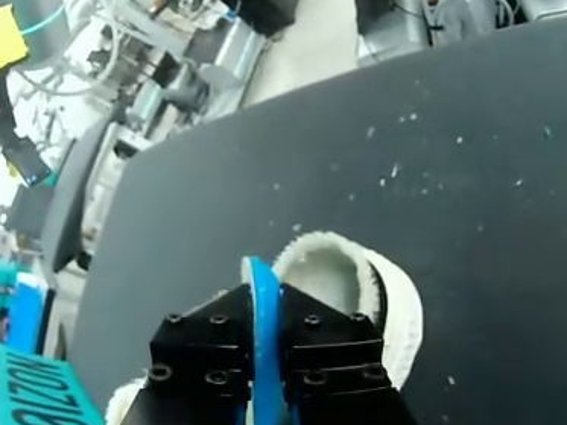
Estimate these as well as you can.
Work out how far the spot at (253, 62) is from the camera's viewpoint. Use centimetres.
187.6 centimetres.
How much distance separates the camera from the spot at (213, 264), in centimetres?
27.0 centimetres.
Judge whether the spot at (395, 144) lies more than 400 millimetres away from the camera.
No.
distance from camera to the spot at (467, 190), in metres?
0.150 metres.
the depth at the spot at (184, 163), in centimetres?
38.6 centimetres.
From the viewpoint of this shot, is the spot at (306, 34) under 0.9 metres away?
No.
